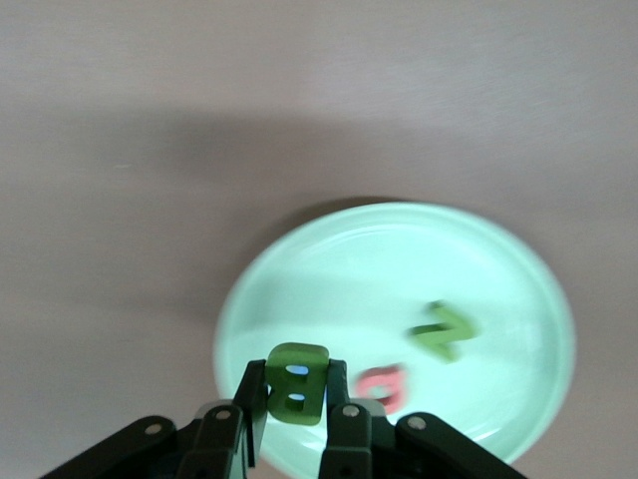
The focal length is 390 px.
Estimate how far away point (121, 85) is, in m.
0.21
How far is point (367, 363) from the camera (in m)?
0.24
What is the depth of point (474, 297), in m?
0.23
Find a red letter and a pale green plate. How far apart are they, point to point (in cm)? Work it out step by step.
Red letter: at (383, 386), depth: about 24.4 cm
Pale green plate: at (519, 288), depth: about 21.6 cm
Difference in the image plane: about 9.8 cm
Depth difference = 24.4 - 21.6 = 2.8 cm
Distance = sqrt(difference in the image plane^2 + depth difference^2) = sqrt(9.8^2 + 2.8^2) = 10.2 cm
